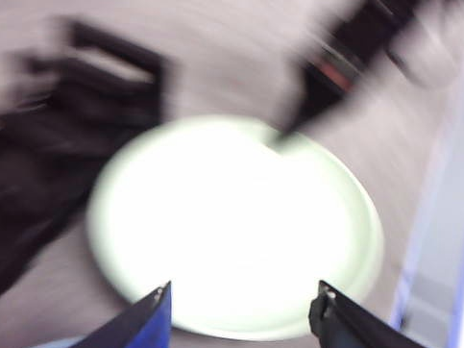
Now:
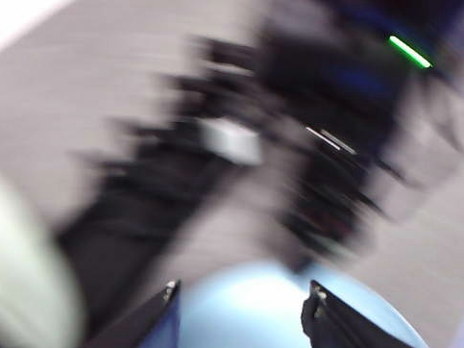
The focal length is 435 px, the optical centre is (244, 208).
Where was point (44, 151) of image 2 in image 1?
out of view
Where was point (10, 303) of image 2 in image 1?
out of view
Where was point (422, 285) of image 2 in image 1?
hidden
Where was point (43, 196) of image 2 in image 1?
out of view
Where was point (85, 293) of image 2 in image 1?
out of view
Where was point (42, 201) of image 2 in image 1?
out of view
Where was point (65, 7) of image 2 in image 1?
out of view
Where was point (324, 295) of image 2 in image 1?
on the gripper
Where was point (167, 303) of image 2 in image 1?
on the gripper
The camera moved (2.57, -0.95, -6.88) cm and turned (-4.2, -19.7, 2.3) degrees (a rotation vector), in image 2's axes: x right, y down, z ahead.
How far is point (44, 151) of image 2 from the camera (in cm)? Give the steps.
Match in image 1: out of view, so can't triangulate
Depth ≈ 53.9 cm
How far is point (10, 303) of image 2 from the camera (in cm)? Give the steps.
Match in image 1: out of view, so can't triangulate
Depth ≈ 37.1 cm
